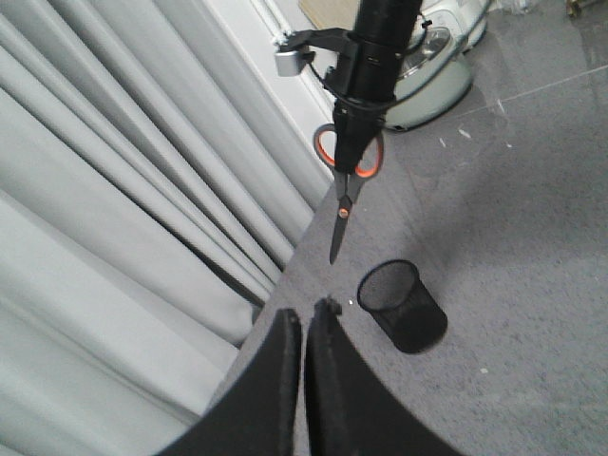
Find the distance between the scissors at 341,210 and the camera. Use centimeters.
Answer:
55 centimeters.
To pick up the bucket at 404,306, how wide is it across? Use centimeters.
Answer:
My estimate is 8 centimeters.
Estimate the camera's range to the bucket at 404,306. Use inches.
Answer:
It's about 23 inches away.
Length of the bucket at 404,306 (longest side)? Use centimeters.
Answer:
My estimate is 13 centimeters.
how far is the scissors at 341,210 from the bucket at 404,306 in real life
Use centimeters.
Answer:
About 14 centimeters apart.
